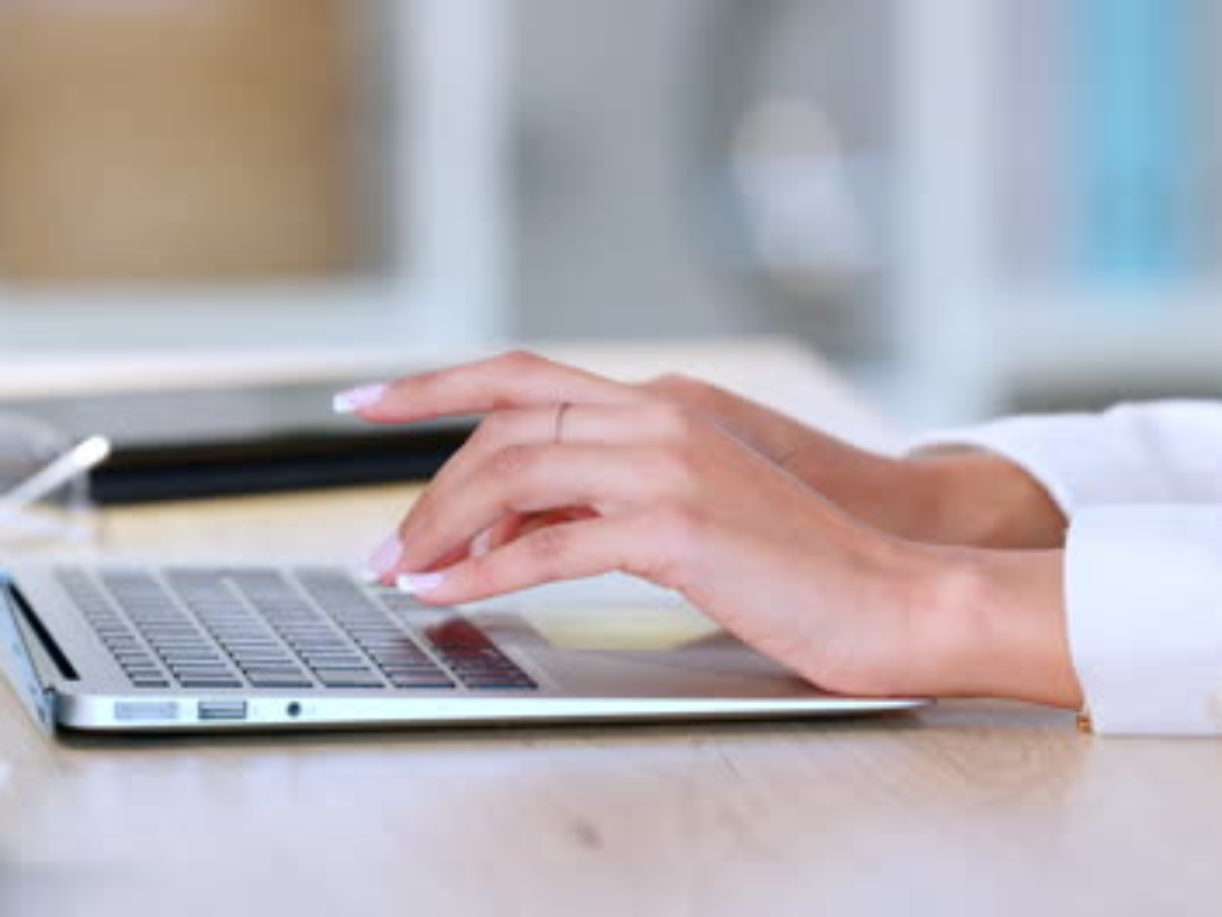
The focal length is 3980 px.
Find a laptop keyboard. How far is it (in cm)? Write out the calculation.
Position in the image: (279, 633)
Opposite edges: (71, 599), (536, 686)
Span in the image = sqrt((536 - 71)^2 + (686 - 599)^2) = 473 px
Actual span ≈ 13.0 cm
Distance = focal length * actual span / span in the image = 3980 * 13.0 / 473 = 109.4 cm
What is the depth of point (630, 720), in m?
1.042
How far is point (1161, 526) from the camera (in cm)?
107.4
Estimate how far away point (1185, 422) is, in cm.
127.2
